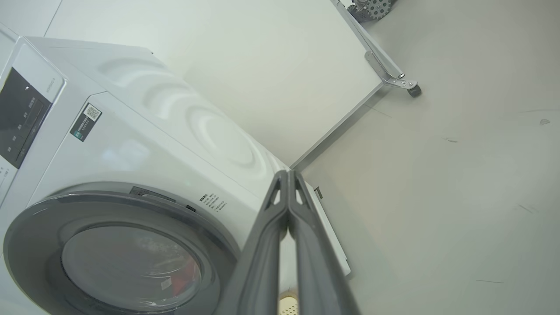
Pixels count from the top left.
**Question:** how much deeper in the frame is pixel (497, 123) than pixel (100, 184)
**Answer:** 7.4 inches

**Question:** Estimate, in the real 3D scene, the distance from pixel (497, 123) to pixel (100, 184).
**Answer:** 37.7 inches

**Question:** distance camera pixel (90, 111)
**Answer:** 12.9 inches

